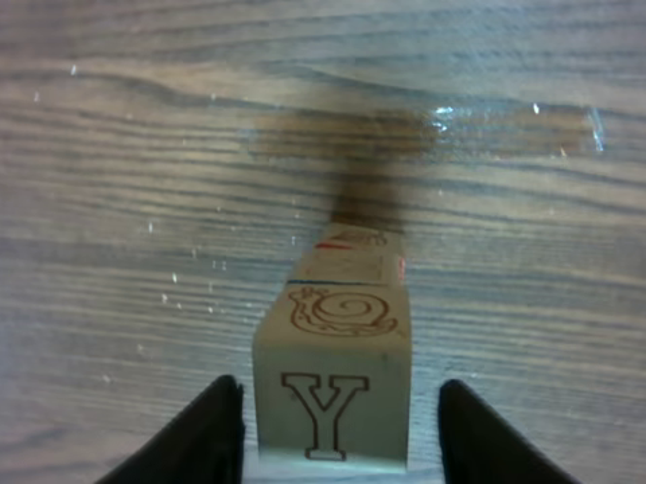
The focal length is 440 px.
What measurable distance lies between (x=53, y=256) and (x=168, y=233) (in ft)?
0.178

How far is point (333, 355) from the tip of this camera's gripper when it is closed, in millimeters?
17

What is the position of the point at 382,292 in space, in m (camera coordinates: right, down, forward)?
(0.016, 0.013, 0.111)

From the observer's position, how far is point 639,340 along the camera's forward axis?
6.37 inches

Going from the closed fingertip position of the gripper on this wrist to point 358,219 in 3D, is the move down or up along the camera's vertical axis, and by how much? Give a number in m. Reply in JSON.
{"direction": "up", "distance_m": 0.043}

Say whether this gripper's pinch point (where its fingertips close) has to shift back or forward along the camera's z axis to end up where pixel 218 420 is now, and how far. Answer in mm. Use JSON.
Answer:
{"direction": "back", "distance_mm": 19}

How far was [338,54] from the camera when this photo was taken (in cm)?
15.5

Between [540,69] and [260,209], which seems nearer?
[540,69]

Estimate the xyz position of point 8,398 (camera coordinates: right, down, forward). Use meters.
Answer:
(-0.149, 0.074, 0.216)

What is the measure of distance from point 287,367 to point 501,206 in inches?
4.32

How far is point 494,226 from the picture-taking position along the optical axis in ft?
0.526

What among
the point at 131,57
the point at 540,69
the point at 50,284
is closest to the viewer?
the point at 540,69

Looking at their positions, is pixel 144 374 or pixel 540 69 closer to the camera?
pixel 540 69

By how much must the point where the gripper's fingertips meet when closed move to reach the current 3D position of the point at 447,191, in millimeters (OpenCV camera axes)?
(40, -53, 65)

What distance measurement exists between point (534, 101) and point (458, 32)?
0.036m

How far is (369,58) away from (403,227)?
6.3cm

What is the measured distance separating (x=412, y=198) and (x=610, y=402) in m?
0.117

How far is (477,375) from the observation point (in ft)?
0.578

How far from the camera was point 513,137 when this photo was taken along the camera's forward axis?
0.497 feet

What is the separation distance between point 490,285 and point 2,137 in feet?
0.668

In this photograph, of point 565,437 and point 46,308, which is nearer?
point 565,437

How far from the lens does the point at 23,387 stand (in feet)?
0.699

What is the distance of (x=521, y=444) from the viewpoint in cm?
6.3

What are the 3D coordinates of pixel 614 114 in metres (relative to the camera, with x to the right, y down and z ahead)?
(0.102, -0.044, 0.144)

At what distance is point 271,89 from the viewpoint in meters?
0.161

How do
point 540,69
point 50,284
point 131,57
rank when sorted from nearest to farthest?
point 540,69
point 131,57
point 50,284

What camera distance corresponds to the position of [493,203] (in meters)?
0.158
